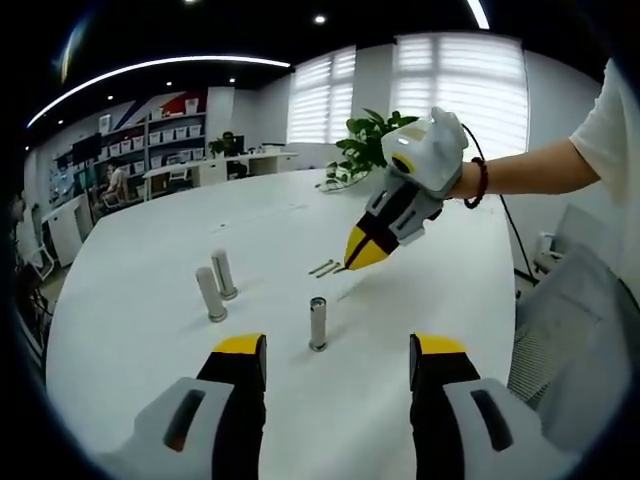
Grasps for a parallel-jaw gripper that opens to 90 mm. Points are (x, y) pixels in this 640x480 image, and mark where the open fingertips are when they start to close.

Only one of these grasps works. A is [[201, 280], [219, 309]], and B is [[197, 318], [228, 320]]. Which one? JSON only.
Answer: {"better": "A", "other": "misses"}

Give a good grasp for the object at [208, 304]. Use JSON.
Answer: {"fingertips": [[194, 299], [226, 288]]}

